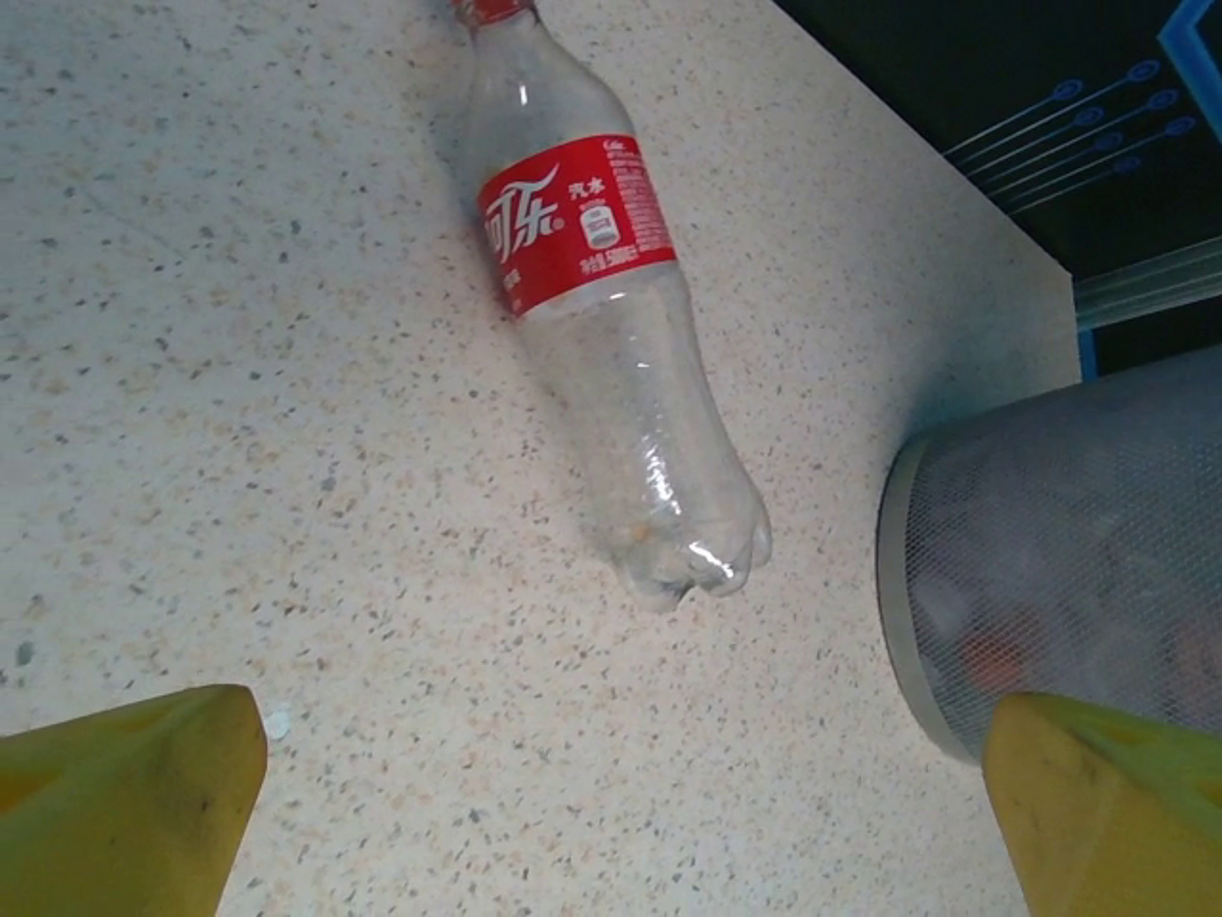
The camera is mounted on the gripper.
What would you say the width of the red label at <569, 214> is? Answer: Approximately 0.059 metres.
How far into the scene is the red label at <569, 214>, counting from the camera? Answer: It's about 0.242 metres away.
